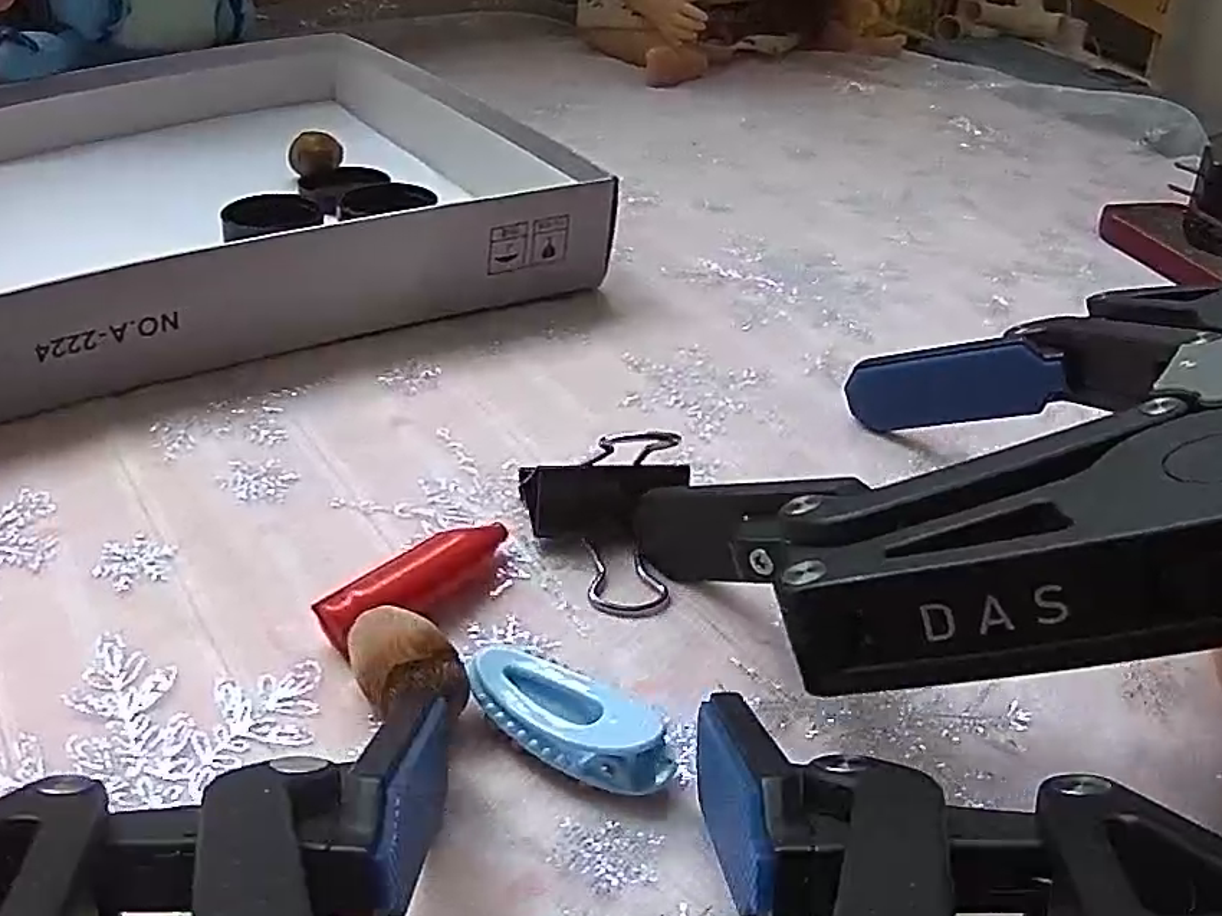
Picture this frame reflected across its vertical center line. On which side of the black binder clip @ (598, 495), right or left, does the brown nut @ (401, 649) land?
right

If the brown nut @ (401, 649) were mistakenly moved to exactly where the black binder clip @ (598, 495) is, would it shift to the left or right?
right

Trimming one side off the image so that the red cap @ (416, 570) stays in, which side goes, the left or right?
right

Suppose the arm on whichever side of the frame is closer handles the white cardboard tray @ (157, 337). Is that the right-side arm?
no

